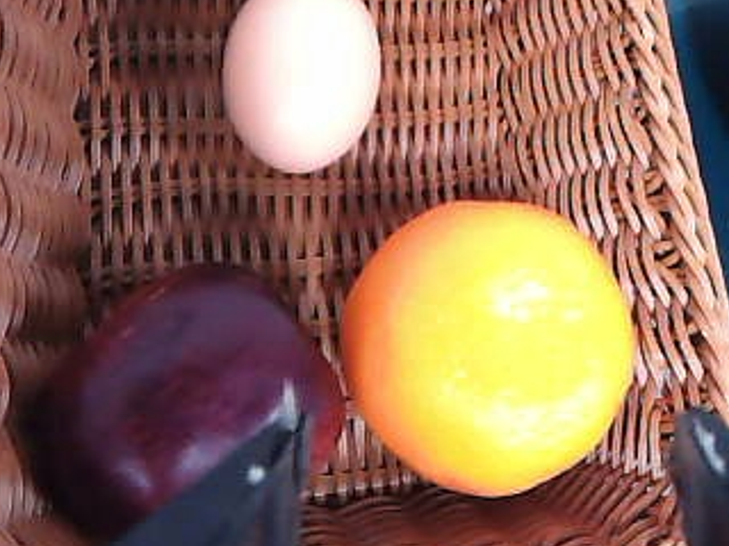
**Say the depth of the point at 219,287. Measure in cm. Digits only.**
24.9

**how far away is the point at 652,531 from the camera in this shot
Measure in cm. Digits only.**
26.5

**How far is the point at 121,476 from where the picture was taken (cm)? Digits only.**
23.6

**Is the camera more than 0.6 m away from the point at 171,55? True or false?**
False.

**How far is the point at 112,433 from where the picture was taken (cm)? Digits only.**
23.6

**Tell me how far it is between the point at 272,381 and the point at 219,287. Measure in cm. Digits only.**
2.5

